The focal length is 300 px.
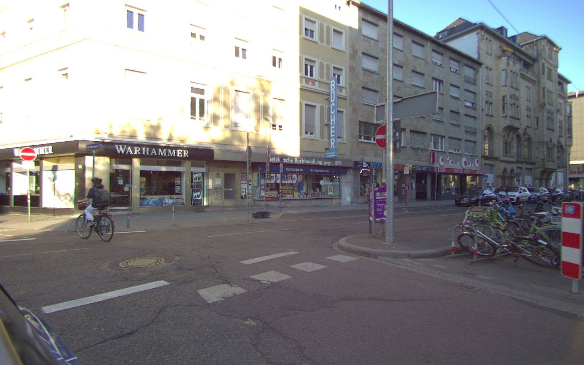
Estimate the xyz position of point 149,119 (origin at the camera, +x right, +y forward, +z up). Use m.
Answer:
(-7.47, 16.46, 3.26)

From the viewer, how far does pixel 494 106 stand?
39911mm

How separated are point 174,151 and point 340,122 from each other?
44.7 feet

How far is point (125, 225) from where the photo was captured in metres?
12.2

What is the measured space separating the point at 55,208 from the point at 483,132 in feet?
143

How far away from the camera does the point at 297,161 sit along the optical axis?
2138 cm

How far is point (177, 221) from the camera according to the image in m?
13.6

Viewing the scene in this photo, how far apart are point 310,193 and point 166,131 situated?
11.4m

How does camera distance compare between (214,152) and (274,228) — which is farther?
(214,152)

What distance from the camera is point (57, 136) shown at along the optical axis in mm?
15951

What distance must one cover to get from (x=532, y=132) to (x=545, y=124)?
2349 millimetres

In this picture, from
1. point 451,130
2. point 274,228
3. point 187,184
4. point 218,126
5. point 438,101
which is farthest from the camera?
point 451,130

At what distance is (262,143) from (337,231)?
11.5m

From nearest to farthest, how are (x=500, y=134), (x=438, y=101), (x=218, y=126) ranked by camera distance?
(x=438, y=101)
(x=218, y=126)
(x=500, y=134)

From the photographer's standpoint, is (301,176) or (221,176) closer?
(221,176)

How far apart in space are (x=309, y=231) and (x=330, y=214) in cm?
807

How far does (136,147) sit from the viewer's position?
15571 millimetres

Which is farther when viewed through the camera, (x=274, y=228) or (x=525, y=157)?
(x=525, y=157)

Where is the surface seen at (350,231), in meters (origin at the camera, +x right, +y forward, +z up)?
(2.07, 10.01, -1.62)

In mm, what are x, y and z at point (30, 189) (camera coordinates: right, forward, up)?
(-15539, 18360, -448)

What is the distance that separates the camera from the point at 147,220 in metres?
13.6

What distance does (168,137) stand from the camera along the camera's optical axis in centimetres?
1705

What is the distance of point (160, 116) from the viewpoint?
16.8m
